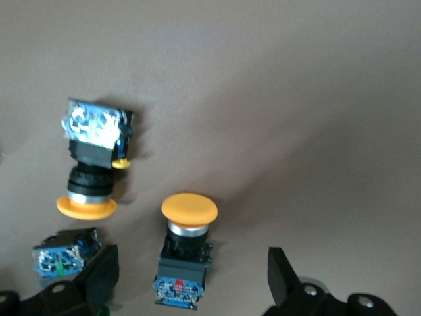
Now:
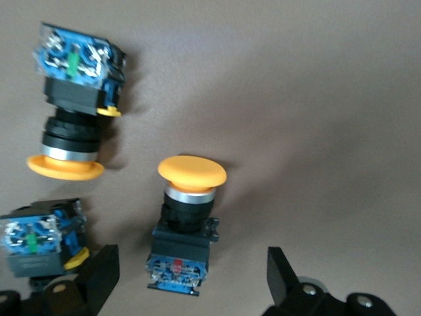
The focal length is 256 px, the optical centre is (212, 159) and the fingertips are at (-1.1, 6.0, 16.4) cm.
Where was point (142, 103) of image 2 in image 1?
[147, 150]
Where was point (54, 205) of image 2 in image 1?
[77, 236]
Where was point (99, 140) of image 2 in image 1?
[113, 182]
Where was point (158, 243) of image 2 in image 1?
[163, 268]
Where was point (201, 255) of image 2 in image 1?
[198, 277]
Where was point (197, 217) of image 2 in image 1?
[193, 247]
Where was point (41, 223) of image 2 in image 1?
[67, 252]
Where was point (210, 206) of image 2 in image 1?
[205, 237]
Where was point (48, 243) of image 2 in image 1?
[72, 268]
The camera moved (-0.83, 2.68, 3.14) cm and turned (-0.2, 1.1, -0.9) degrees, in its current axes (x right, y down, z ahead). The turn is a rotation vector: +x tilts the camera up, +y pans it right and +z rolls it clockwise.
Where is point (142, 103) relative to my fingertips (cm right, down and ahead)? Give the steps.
Same point in image 1: (147, 150)
Lens distortion: small
Without the rotation = (147, 150) rotated by (0.2, -1.1, 0.9) degrees = (142, 148)
Parallax in y = 148 − 103 = 45 px
Pixels from centre = 148 − 159 = -11 px
Depth = (focal length × move down − pixels from centre × move ahead) ÷ parallax = (256 × 2.68 − (-11) × 3.14) ÷ 45 = (686.08 − (-34.54)) ÷ 45 = 720.62 ÷ 45 = 16.0 cm
Right of the camera = (x − centre x) × depth ÷ focal length = (142 − 212) × 16.0 ÷ 256 = -4.4 cm
Down from the camera = (y − centre y) × depth ÷ focal length = (103 − 159) × 16.0 ÷ 256 = -3.5 cm
Offset = (right, down, depth) − fingertips = (-4.4, -3.5, 16.0) − (-1.1, 6.0, 16.4) = (-3.3, -9.5, -0.4) cm
Between the fingers? no
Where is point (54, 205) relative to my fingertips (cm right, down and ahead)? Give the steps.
Same point in image 1: (77, 236)
Lens distortion: small
Without the rotation = (77, 236) rotated by (0.2, -1.1, 0.9) degrees = (70, 234)
Parallax in y = 234 − 205 = 29 px
Pixels from centre = 234 − 159 = 75 px
Depth = (focal length × move down − pixels from centre × move ahead) ÷ parallax = (256 × 2.68 − 75 × 3.14) ÷ 29 = (686.08 − 235.5) ÷ 29 = 450.58 ÷ 29 = 15.5 cm
Right of the camera ≈ -9.7 cm
Down from the camera ≈ 2.9 cm
Offset = (right, down, depth) − fingertips = (-9.7, 2.9, 15.5) − (-1.1, 6.0, 16.4) = (-8.6, -3.1, -0.9) cm
Between the fingers? no
